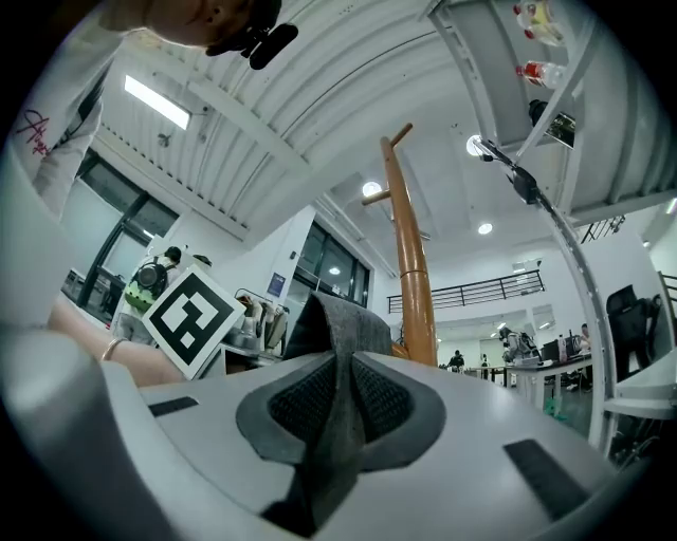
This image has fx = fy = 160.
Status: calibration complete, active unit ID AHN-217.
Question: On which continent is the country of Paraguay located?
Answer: Paraguay is located in South America.

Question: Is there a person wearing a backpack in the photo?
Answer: Yes, a person wearing a backpack is visible on the left side.

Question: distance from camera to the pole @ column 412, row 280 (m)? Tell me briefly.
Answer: Its depth is about 0.15 m.

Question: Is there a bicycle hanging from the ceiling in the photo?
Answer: No, there is no bicycle hanging from the ceiling.

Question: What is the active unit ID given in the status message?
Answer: The active unit ID is AHN-217.

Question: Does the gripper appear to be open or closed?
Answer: The gripper appears to be closed, as its two dark fingers meet in the middle.

